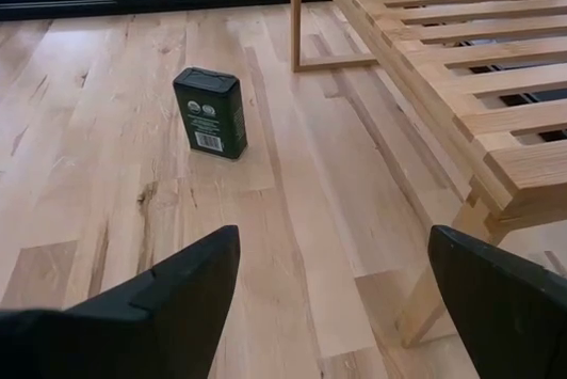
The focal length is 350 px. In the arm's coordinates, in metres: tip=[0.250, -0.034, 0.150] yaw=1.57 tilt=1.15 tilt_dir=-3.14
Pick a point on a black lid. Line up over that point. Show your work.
Black lid: at (203, 79)
Going straight down, the gripper lands: below the image
Offset right in the image ≈ -0.107 m
Offset up in the image ≈ 0.238 m
Image right, in the arm's axes = (cos(yaw), sin(yaw)) = (cos(1.57), sin(1.57)) = (0.001, 1.000)
Image up, in the arm's axes = (-sin(yaw), cos(yaw)) = (-1.000, 0.001)
Move = offset right * image right + offset up * image up = -0.107 * (0.001, 1.000) + 0.238 * (-1.000, 0.001) = (-0.238, -0.107) m
New position = tip + move = (0.250, -0.034) + (-0.238, -0.107) = (0.012, -0.141) m
Distance to move = sqrt((-0.238)^2 + (-0.107)^2) = 0.261 m
Lined up before the move (within 0.02 m)? 0.261 >= 0.02, so no
